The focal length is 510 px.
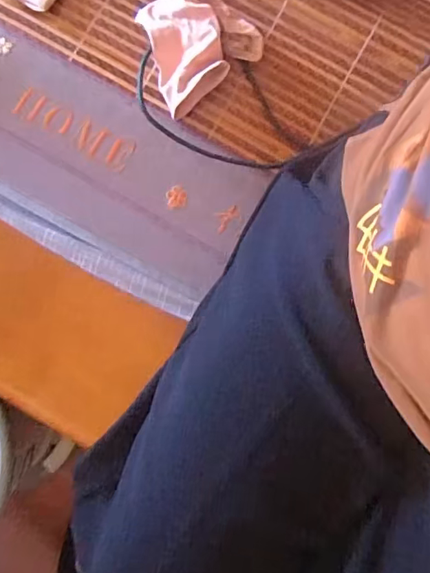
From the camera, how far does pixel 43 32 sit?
1.625 ft

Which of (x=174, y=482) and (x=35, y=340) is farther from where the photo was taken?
(x=35, y=340)

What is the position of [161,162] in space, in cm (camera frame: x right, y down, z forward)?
(-5.3, -12.3, 49.5)

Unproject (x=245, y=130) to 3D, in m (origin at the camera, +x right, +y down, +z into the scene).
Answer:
(0.031, -0.158, 0.503)

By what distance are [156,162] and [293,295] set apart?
0.690 ft

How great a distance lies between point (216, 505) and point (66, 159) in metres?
0.33

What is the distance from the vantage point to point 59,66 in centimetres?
49.3

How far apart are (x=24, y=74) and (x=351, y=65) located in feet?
1.09

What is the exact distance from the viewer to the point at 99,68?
1.619 ft

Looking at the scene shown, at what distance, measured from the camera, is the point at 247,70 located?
501mm

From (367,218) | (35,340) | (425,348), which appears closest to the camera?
(425,348)

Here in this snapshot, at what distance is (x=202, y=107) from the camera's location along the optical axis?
495 millimetres

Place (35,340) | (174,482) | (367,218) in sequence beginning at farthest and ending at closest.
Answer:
(35,340) > (174,482) > (367,218)

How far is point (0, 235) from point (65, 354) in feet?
0.42

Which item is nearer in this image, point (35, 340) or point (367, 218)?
point (367, 218)

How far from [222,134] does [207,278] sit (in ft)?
0.48

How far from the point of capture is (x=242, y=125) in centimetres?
50.2

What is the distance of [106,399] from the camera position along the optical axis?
0.47m

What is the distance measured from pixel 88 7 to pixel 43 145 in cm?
15.5

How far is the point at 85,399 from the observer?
469 millimetres

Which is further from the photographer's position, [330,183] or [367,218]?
[330,183]

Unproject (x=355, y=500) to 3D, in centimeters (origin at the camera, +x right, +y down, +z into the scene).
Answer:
(10.1, 15.1, 39.0)

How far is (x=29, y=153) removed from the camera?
0.48 metres
